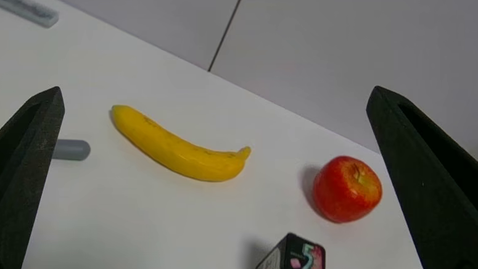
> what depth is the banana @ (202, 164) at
49.8 cm
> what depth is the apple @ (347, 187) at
49.0 cm
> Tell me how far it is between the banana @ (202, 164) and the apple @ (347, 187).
17.9 cm
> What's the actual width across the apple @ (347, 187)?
8.5 cm
